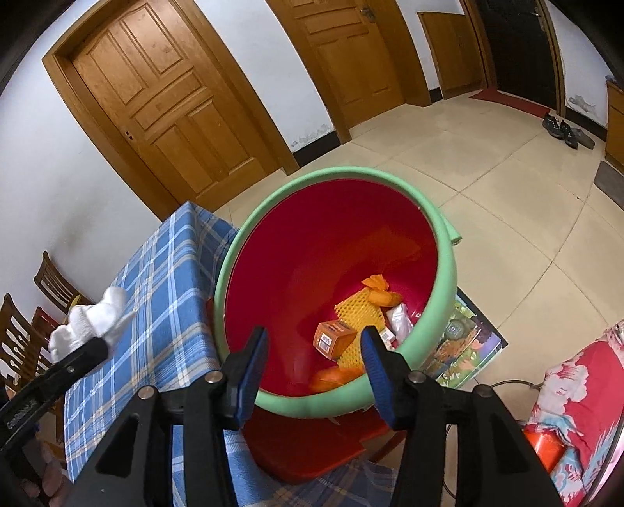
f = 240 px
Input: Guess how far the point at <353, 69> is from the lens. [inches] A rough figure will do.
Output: 53 inches.
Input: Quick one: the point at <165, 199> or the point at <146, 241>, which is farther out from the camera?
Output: The point at <165, 199>.
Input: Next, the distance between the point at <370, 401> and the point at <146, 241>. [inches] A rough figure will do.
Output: 19 inches.
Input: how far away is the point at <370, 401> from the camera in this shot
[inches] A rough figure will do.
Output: 5 inches.
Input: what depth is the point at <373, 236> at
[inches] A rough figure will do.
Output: 12 inches.
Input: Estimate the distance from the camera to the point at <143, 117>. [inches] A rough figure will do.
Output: 41 inches.
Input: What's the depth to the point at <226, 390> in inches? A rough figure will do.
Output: 3 inches.
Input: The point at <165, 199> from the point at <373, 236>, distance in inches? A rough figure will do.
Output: 64 inches.
